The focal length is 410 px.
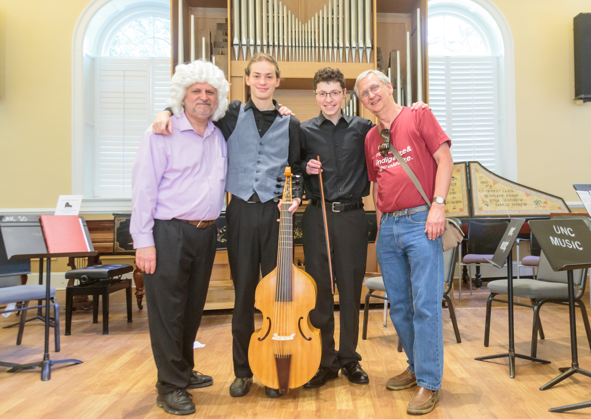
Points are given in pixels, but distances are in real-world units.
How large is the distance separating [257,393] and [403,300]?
34.5 inches

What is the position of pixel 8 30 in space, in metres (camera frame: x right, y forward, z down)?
(-3.53, 5.03, -2.20)

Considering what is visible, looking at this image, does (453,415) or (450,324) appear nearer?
(453,415)

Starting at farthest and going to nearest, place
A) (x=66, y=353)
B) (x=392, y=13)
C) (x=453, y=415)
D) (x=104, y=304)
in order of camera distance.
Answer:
(x=392, y=13) → (x=104, y=304) → (x=66, y=353) → (x=453, y=415)

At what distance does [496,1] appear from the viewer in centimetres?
534

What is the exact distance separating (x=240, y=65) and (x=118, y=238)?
207 centimetres

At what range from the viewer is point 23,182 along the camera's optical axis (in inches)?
198

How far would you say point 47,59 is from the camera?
199 inches

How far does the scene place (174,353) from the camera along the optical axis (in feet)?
6.19

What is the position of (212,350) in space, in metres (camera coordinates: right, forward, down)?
(-0.57, 2.85, 0.98)

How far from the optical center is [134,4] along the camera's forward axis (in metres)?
5.48

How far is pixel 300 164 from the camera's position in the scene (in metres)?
2.25

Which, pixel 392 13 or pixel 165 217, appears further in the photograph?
pixel 392 13

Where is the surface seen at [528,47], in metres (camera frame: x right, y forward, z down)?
(3.03, 5.32, -2.11)

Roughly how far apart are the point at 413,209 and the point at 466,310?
2474mm

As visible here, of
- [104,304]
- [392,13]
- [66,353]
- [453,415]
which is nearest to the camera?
[453,415]

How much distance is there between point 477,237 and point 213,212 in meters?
3.45

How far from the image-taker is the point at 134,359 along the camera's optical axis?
2676 mm

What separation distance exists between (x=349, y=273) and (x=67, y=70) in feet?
15.6

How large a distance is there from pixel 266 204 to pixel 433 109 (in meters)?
4.31

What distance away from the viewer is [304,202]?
13.7 ft

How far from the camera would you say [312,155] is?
2260mm
